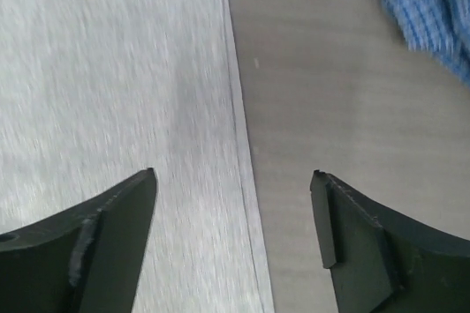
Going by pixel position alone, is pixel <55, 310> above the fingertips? No.
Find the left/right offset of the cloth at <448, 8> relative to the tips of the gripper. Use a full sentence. Centering the tool tip on the cloth at <448, 8> calls for a sideways translation of 13.7 cm right.
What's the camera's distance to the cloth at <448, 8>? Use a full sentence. Relative to the camera, the cloth at <448, 8> sits at a depth of 22.2 cm.
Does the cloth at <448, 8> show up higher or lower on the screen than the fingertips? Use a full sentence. The cloth at <448, 8> is higher in the picture.
